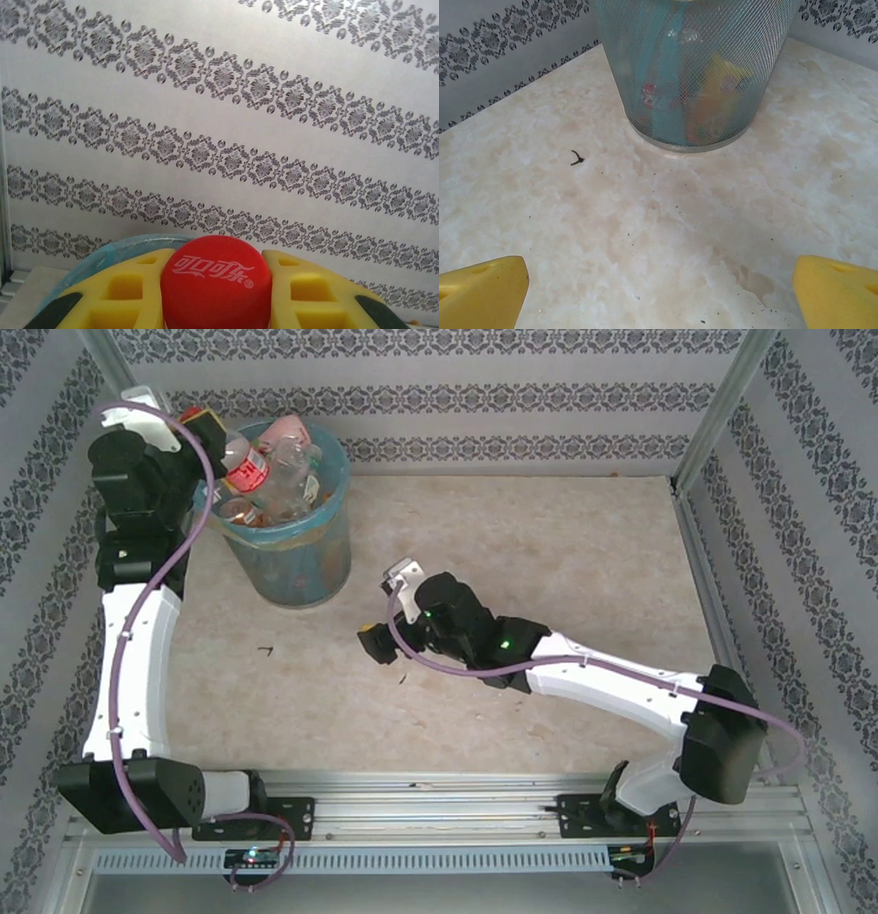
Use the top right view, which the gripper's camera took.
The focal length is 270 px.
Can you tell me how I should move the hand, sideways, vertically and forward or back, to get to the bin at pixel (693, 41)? Go 0.031 m right, 0.069 m up and 0.195 m forward.
